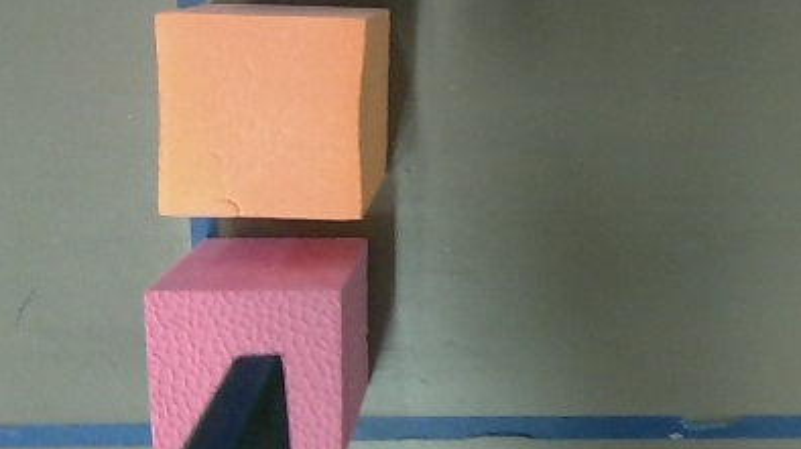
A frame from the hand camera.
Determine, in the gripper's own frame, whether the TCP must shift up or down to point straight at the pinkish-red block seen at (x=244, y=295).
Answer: down
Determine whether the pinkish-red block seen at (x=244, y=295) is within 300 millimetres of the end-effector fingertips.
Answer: yes
